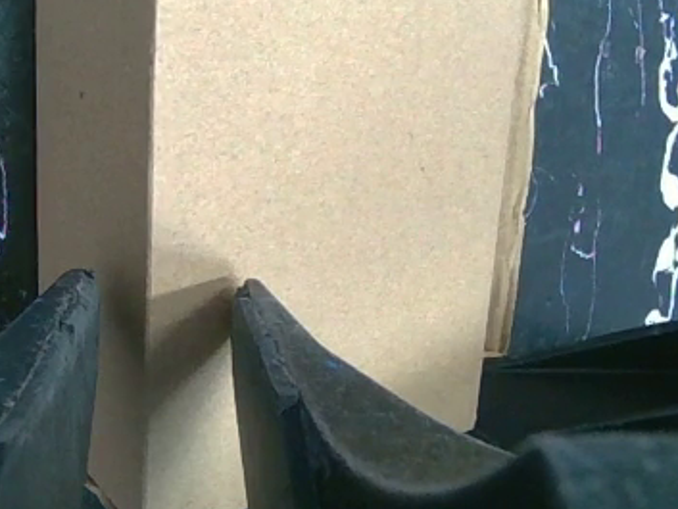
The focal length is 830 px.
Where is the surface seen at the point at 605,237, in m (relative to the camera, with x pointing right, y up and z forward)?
(0.097, 0.007, 0.335)

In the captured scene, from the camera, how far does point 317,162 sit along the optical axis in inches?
6.13

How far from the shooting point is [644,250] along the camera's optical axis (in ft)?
1.171

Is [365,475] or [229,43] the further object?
[229,43]

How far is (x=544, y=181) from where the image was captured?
0.982 feet

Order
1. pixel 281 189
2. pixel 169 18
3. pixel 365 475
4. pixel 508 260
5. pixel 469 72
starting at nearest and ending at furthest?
pixel 365 475 < pixel 169 18 < pixel 281 189 < pixel 469 72 < pixel 508 260

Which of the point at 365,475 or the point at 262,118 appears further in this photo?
the point at 262,118

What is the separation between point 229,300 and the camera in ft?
0.490

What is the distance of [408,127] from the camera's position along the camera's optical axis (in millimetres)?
170

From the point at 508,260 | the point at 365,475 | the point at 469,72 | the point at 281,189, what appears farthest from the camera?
the point at 508,260

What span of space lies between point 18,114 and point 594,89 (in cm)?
21.1

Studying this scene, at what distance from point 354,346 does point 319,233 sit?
0.093 ft

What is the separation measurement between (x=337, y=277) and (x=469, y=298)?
4.3cm

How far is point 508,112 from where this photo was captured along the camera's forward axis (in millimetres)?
189

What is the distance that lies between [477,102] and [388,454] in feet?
0.389

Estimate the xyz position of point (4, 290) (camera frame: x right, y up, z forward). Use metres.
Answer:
(-0.072, -0.008, 0.171)

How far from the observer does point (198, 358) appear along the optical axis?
148 mm

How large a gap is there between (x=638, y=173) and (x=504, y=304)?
0.085 meters

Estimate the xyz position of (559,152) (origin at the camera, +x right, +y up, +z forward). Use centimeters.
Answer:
(7.3, 3.5, 30.1)

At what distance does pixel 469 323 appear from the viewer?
0.201 m

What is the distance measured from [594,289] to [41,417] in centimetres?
28.2

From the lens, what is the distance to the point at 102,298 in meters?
0.148

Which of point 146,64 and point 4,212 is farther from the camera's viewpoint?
point 4,212
